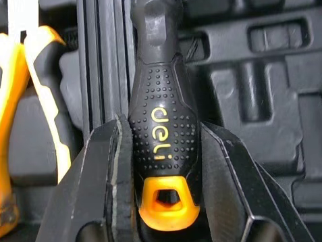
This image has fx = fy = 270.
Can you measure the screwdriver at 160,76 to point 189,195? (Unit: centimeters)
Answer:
Roughly 4.0cm.
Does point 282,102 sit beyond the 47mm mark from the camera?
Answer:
Yes
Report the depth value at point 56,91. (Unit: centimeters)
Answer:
It's 12.2cm away.
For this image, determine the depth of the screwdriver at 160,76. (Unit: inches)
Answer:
Maybe 3.5in.
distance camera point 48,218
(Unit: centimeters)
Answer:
Close to 5.6cm.
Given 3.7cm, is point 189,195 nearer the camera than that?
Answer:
No
